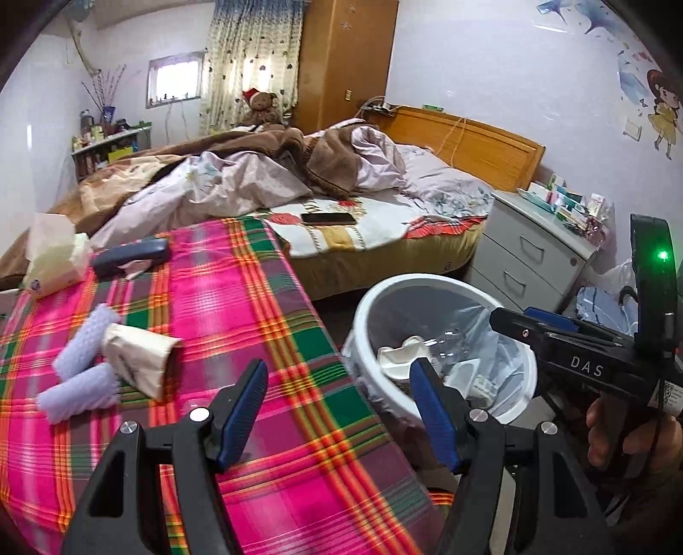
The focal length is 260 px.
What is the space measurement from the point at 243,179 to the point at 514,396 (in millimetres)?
821

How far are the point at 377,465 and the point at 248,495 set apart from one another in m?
0.10

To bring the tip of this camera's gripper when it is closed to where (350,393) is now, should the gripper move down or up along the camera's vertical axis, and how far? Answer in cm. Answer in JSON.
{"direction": "down", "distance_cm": 5.3}

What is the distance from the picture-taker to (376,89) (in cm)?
161.7

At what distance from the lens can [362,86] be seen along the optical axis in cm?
156.3

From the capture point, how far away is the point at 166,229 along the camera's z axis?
546 mm

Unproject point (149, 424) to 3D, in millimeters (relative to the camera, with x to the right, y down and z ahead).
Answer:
(-162, 112, 162)

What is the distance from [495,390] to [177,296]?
0.43 m

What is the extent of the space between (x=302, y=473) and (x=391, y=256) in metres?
0.65

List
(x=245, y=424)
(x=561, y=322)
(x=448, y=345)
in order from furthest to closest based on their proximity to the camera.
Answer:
(x=448, y=345)
(x=561, y=322)
(x=245, y=424)

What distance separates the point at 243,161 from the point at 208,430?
32.30 inches

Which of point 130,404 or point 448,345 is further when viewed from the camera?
point 448,345

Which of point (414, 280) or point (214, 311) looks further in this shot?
point (414, 280)

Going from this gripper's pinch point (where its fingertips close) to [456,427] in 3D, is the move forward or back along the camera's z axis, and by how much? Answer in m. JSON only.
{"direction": "back", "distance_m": 0.061}

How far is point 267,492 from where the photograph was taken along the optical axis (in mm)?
144

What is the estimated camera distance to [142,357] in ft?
0.59

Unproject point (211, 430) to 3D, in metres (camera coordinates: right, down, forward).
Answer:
(-0.040, 0.044, 0.068)

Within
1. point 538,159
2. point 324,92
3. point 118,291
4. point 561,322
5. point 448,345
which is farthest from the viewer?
point 324,92

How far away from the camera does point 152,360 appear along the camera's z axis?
180 millimetres

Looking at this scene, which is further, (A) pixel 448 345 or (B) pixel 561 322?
(A) pixel 448 345

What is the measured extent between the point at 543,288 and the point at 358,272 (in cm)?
58.7

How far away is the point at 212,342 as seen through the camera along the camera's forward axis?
24.2cm

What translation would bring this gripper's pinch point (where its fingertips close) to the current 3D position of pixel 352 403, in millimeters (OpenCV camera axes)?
(13, 60, 83)

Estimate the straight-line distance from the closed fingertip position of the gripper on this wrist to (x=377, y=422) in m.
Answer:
0.11

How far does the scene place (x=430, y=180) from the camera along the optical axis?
94.7 centimetres

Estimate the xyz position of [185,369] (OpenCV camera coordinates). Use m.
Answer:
(-0.144, 0.071, 0.211)

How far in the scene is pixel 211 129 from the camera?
189.1 centimetres
